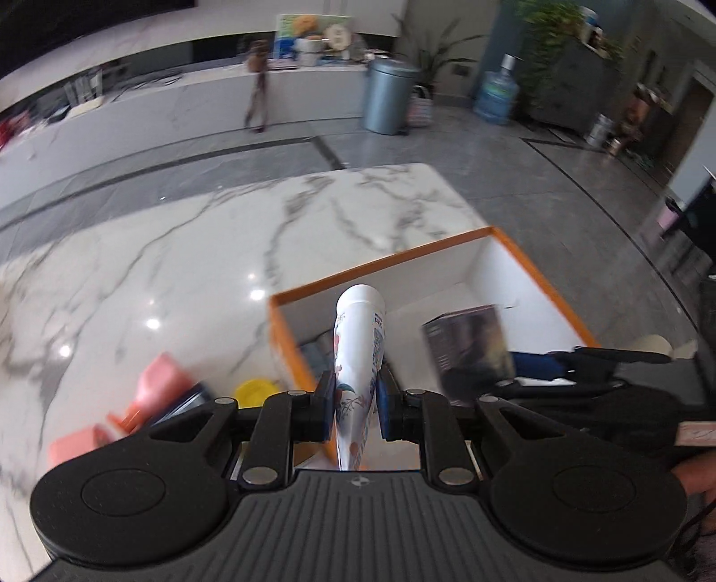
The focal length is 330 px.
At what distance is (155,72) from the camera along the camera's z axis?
120.8cm

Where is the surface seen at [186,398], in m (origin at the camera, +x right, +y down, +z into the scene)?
(-0.173, 0.100, 0.294)

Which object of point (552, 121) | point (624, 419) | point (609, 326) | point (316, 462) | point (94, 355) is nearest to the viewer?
point (624, 419)

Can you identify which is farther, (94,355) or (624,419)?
(94,355)

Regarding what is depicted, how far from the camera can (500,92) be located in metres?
1.95

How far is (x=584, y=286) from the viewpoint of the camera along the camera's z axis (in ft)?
3.89

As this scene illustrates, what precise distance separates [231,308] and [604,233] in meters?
1.95

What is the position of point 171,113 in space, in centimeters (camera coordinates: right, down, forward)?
(-90.1, -89.1, 123.1)

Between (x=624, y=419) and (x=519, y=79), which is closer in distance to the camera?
(x=624, y=419)

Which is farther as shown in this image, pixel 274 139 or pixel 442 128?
pixel 442 128

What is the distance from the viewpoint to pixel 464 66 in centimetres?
193.9

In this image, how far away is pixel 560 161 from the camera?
2.02 meters

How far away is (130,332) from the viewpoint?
35.4cm

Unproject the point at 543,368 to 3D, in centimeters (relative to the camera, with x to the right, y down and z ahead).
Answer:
(12.5, 4.7, 20.0)

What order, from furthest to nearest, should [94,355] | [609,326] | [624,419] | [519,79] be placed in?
[519,79] → [609,326] → [94,355] → [624,419]

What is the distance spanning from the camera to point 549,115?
2.21 metres

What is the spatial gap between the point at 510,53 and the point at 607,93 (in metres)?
1.35

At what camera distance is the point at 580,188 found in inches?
70.63

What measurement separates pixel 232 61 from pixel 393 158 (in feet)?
3.45

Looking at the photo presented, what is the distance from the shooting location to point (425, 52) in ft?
5.32

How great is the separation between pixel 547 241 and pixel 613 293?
0.41 meters

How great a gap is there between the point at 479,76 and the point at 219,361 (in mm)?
2662

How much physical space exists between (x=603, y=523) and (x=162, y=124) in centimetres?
180.7
